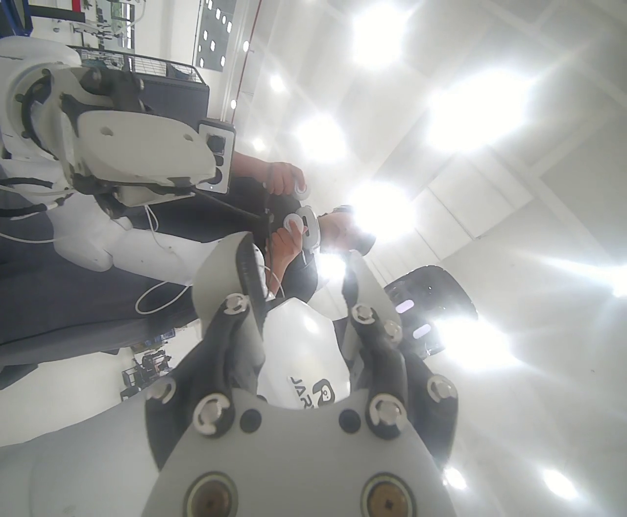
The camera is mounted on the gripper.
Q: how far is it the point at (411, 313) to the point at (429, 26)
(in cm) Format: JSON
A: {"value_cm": 597.1}
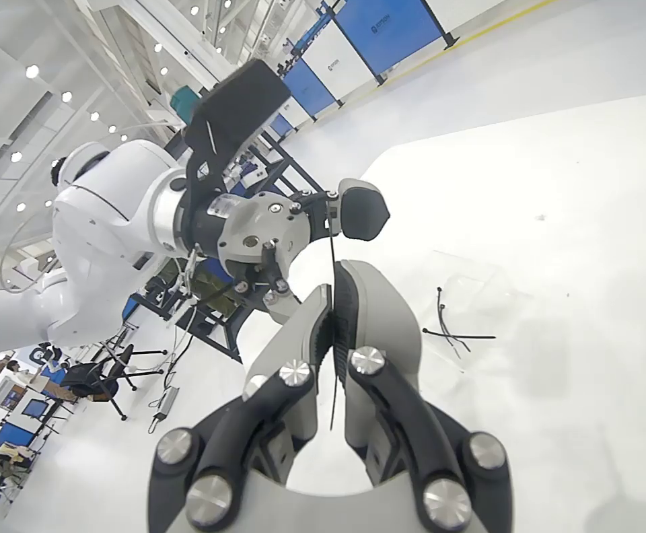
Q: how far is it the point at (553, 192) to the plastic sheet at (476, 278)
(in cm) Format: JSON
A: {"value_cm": 12.6}
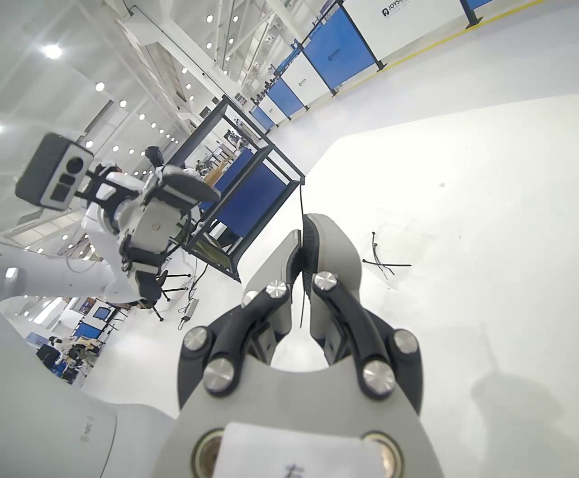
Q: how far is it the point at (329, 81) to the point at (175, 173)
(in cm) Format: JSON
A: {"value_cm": 493.9}
